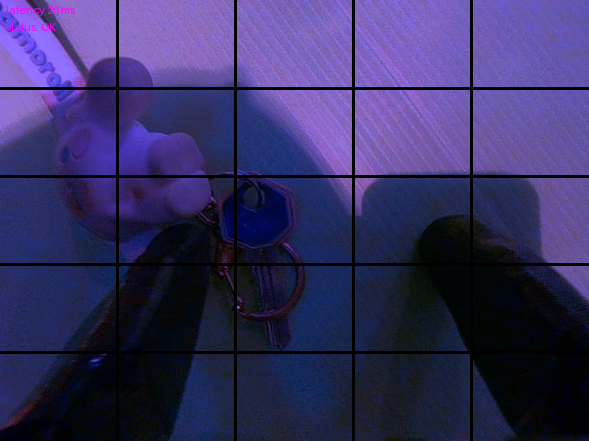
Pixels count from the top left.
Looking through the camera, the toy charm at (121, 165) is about 88 mm away.
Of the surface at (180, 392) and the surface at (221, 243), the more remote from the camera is the surface at (221, 243).
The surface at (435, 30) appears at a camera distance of 101 mm.
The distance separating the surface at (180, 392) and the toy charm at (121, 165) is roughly 52 mm.
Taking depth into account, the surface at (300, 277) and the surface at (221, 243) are 23 mm apart.
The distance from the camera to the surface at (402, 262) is 102 mm.
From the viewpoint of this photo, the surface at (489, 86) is 100 mm away.
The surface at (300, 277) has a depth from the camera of 102 mm.
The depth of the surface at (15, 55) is 105 mm.
